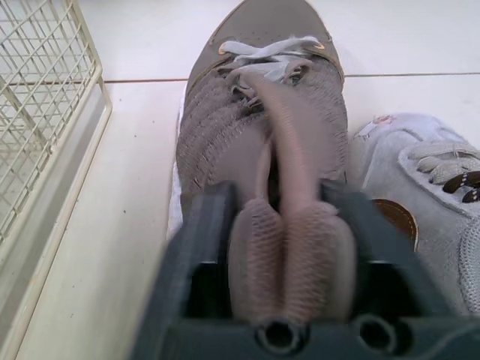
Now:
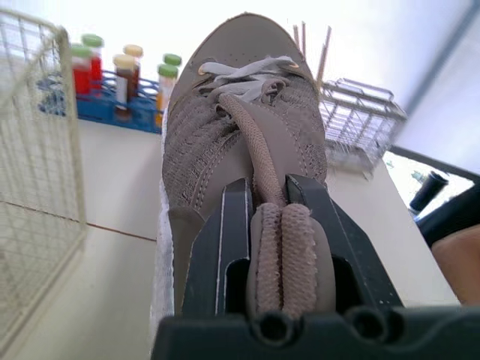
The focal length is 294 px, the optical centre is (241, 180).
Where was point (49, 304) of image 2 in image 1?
[82, 137]
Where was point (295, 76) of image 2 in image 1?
moved
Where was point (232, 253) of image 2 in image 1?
on the gripper
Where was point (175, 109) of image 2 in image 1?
moved
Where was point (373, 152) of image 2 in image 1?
out of view
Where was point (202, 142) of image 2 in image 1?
moved
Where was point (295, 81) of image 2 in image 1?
moved
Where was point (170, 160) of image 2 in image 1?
moved
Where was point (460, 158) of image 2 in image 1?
out of view
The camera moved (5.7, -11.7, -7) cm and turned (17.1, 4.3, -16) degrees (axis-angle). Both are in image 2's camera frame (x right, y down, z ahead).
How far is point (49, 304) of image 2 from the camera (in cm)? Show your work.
Match in image 1: (82, 137)
Lens distortion: small
With the camera's turn undone = (82, 137) rotated by (-17.1, -4.3, 16) degrees = (63, 178)
Disparity in y = 178 - 304 = -126 px
Pixels from centre = 178 - 180 = -2 px
Depth = (focal length * move down - pixels from centre * move ahead) / disparity = (294 * (-11.7) - (-2) * (-7)) / (-126) = (-3439.8 - 14) / (-126) = -3453.8 / (-126) = 27.4 cm
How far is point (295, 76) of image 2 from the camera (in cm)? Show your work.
Match in image 1: it moved, so can't triangulate
Depth by eye ~ 17.9 cm
